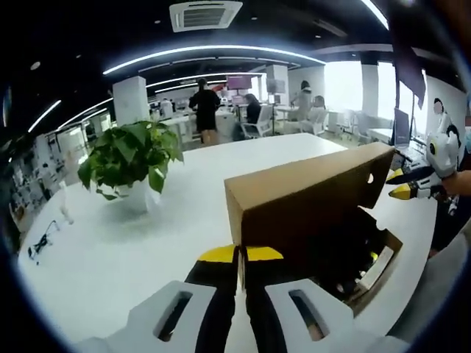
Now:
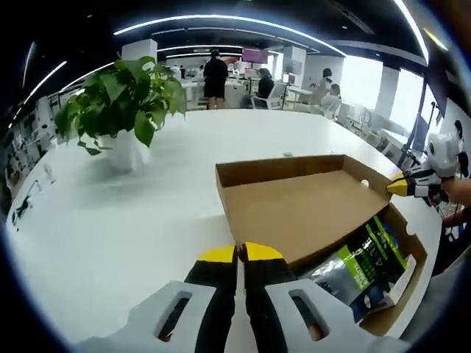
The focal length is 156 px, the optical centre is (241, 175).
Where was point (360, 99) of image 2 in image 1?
[346, 103]
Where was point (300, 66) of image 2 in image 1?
[283, 84]
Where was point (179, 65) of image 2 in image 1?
[168, 98]
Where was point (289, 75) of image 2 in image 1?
[274, 95]
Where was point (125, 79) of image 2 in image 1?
[134, 143]
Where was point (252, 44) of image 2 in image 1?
[235, 68]
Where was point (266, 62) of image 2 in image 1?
[250, 87]
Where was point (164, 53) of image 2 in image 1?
[153, 88]
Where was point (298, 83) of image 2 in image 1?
[284, 101]
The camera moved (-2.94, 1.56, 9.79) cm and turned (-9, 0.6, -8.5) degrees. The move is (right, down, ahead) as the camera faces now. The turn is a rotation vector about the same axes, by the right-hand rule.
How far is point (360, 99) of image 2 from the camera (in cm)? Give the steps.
Same point in image 1: (346, 103)
Lens distortion: too large to triangulate
Depth by eye ≈ 346.8 cm
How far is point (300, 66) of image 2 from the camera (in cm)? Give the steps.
Same point in image 1: (283, 84)
Lens distortion: too large to triangulate
Depth by eye ≈ 299.7 cm
